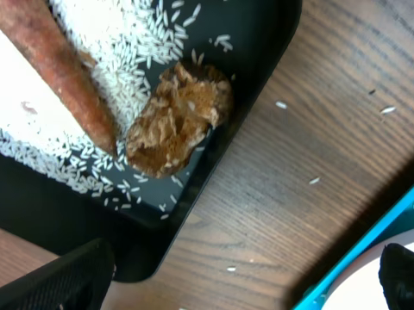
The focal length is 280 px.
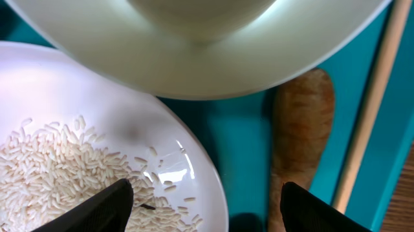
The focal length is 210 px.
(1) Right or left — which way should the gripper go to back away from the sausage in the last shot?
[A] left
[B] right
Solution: [A] left
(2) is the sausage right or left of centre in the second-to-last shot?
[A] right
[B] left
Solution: [B] left
